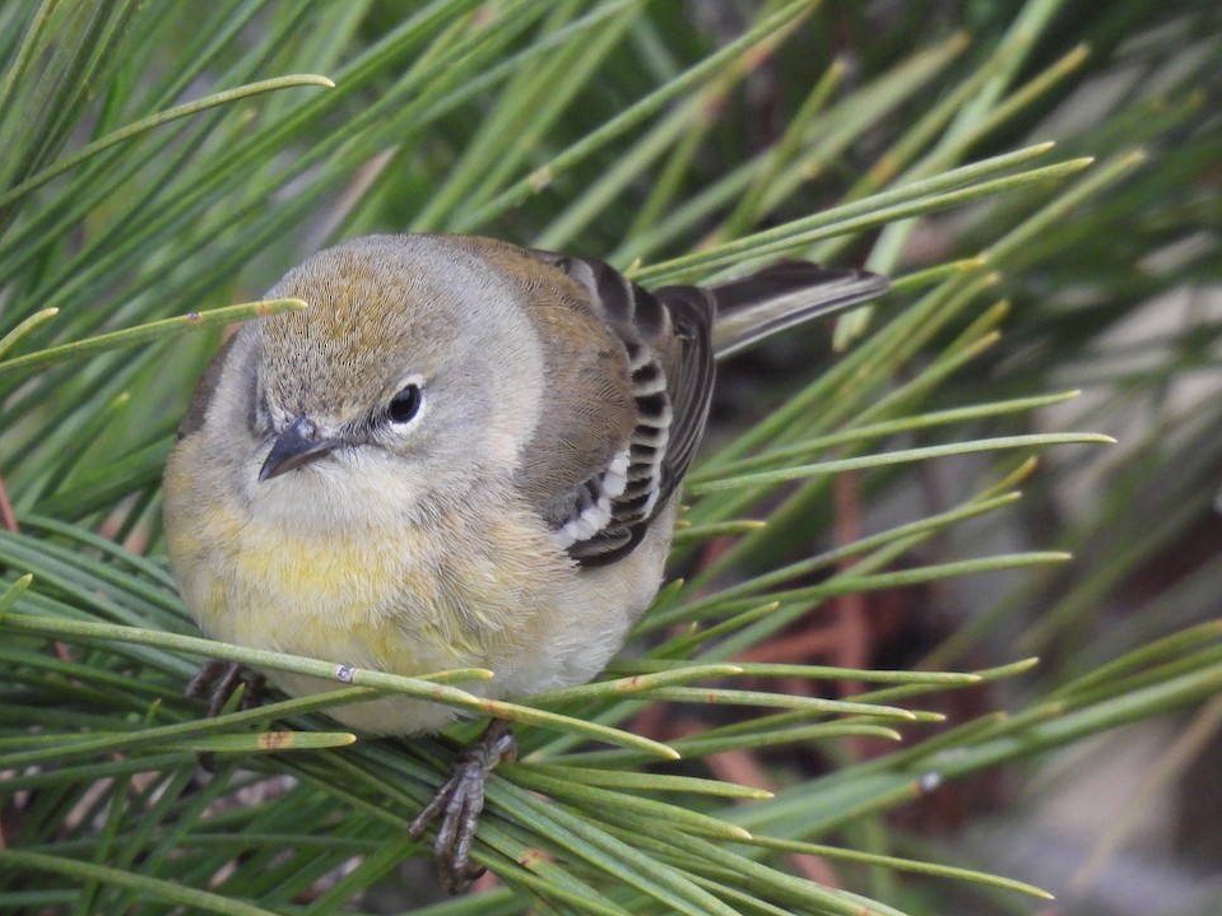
What's the distance to the bird at [456, 473] from the camera position? (in cm)
30.6cm

Any idea how far the bird at [456, 473] is from pixel [428, 418]? (in cm)
0.8cm

Which is nearer to us in this shot, pixel [203, 579] or pixel [637, 446]?
Pixel [203, 579]

Need depth of pixel [577, 396] from the camera. (in cm)
33.0cm

Judge whether pixel [428, 418] lies more than 20cm away from the camera. Reply YES or NO.
YES

How much distance lies between pixel [637, 446] and pixel [577, 396], point to point? (in cm)
1.1cm

